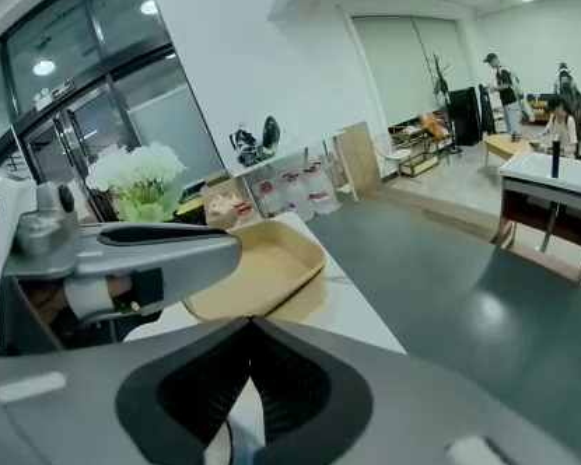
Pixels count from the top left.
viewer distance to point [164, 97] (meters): 2.1
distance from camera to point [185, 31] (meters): 1.6
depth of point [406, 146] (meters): 2.9
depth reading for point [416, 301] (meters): 1.1
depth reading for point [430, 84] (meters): 3.0
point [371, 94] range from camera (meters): 2.6
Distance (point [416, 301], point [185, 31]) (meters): 3.3
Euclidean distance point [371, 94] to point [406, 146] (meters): 0.9
